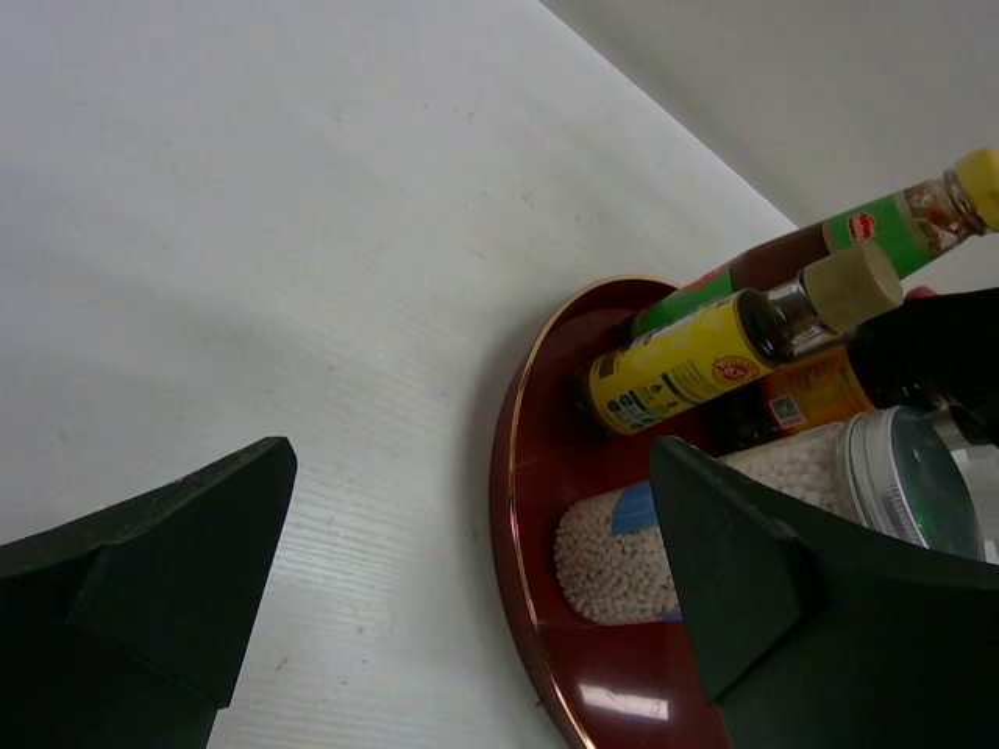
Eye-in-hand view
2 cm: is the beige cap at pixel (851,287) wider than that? yes
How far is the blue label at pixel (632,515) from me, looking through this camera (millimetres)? 250 mm
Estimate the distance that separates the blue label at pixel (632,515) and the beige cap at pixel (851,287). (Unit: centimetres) 11.9 cm
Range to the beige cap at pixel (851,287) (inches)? 8.7 in
